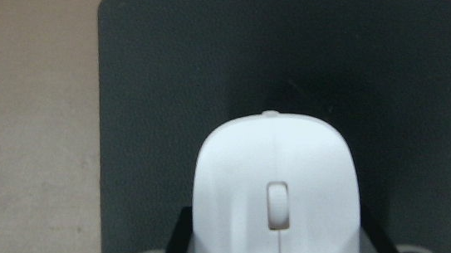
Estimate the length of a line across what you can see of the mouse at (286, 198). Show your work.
True size ≈ 5.6 cm
Opposite edges: (193, 198), (358, 198)
Apparent size = 358 - 193 = 165 px
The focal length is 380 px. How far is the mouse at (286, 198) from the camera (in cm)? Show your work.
Depth = focal length * true size / apparent size = 380 * 5.6 / 165 = 12.9 cm
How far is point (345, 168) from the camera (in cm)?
13.0
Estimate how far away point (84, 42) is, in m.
0.171
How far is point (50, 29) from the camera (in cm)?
17.0
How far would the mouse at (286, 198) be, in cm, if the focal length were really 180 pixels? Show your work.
Depth = focal length * true size / apparent size = 180 * 5.6 / 165 = 6.1 cm
